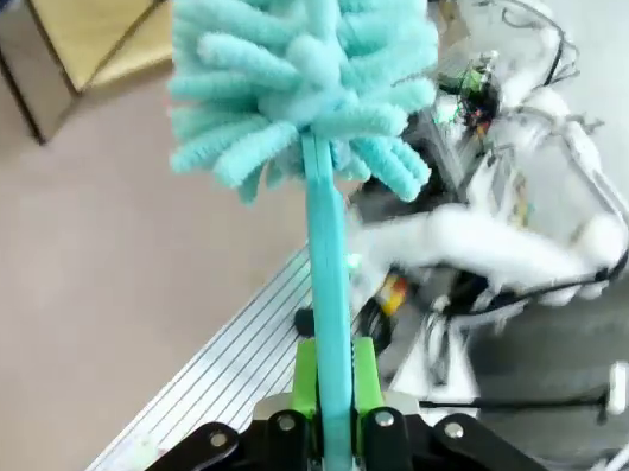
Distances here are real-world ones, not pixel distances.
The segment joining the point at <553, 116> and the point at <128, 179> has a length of 979 mm.
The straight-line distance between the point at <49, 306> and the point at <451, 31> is 2453 mm.
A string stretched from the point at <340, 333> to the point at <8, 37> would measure 624 mm.
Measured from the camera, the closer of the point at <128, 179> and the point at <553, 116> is the point at <128, 179>.
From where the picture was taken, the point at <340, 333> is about 116 mm away.
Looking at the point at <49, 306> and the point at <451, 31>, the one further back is the point at <451, 31>.
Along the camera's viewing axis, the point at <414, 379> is 1185 mm out.
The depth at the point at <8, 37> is 447 mm.
